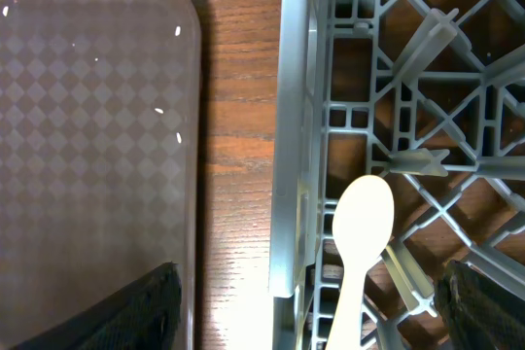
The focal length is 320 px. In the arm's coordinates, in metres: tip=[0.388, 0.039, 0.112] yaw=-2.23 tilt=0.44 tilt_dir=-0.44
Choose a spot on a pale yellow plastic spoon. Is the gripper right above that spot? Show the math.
Pale yellow plastic spoon: at (365, 208)
Going straight down, the gripper lands at: (318, 242)
Error right in the image: about 0.024 m
Error up in the image: about 0.016 m
Image right, in the arm's axes = (cos(yaw), sin(yaw)) = (cos(-2.23), sin(-2.23)) = (-0.612, -0.790)
Image up, in the arm's axes = (-sin(yaw), cos(yaw)) = (0.790, -0.612)
Move = error right * image right + error up * image up = 0.024 * (-0.612, -0.790) + 0.016 * (0.790, -0.612) = (-0.002, -0.029) m
Target = tip + move = (0.388, 0.039) + (-0.002, -0.029) = (0.386, 0.010) m
Length of the move = sqrt((-0.002)^2 + (-0.029)^2) = 0.029 m
Lined up (within 0.02 m)? 0.029 >= 0.02, so no
